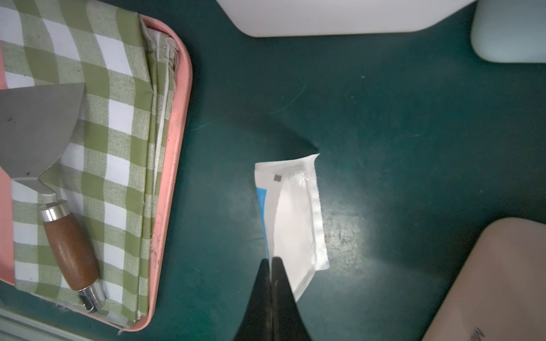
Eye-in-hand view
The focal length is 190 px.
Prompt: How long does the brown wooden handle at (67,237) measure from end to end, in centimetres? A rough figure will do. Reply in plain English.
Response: The span of the brown wooden handle at (67,237) along its longest direction is 7 centimetres.

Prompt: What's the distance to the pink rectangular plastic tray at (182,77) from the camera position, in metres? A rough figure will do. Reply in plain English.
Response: Looking through the camera, the pink rectangular plastic tray at (182,77) is about 0.15 metres away.

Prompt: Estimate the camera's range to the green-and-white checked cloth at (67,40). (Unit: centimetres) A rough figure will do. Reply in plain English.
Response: The green-and-white checked cloth at (67,40) has a depth from the camera of 15 centimetres.

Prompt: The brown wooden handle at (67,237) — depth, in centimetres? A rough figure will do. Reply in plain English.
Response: The z-distance from the camera to the brown wooden handle at (67,237) is 18 centimetres.

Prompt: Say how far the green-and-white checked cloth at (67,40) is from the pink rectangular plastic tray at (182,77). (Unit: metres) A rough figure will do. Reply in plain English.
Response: The actual distance between the green-and-white checked cloth at (67,40) and the pink rectangular plastic tray at (182,77) is close to 0.10 metres.

